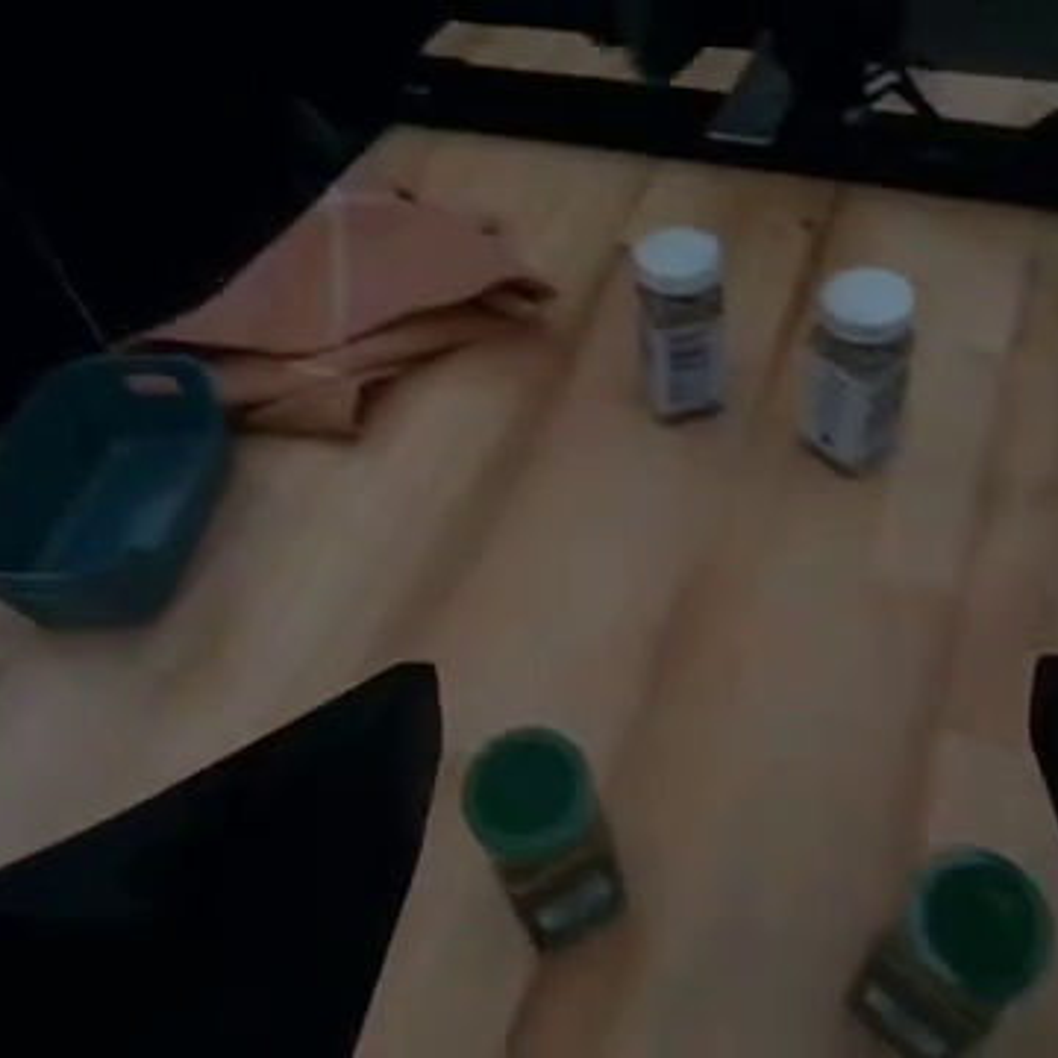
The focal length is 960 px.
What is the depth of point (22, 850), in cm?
42.8
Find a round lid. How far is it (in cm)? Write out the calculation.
Position in the image: (977, 912)
Edges: (933, 969), (1025, 877)
Size in the image = √((1025 − 933)² + (969 − 877)²) = 130 px
Actual size ≈ 4.0 cm
Depth = focal length × actual size / size in the image = 960 × 4.0 / 130 = 29.5 cm
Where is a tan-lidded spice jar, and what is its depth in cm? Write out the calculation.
Position in the image: (677, 254)
Edges: (675, 227), (686, 415)
Size in the image = √((686 − 675)² + (415 − 227)²) = 188 px
Actual size ≈ 10.6 cm
Depth = focal length × actual size / size in the image = 960 × 10.6 / 188 = 54.1 cm
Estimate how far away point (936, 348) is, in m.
0.598
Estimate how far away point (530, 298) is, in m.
0.617
